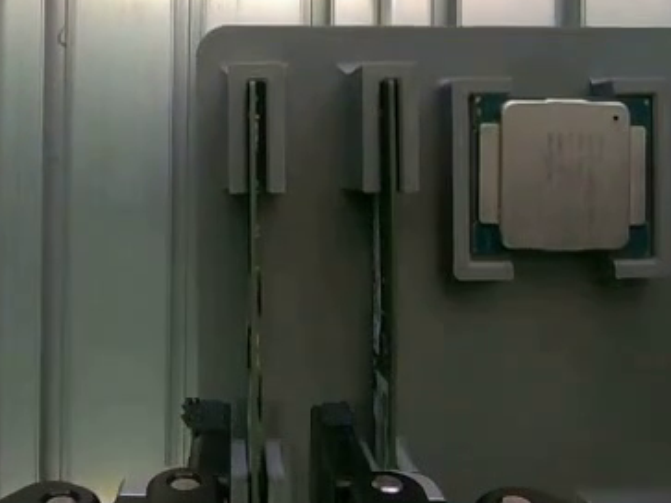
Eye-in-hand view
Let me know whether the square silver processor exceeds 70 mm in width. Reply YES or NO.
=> NO
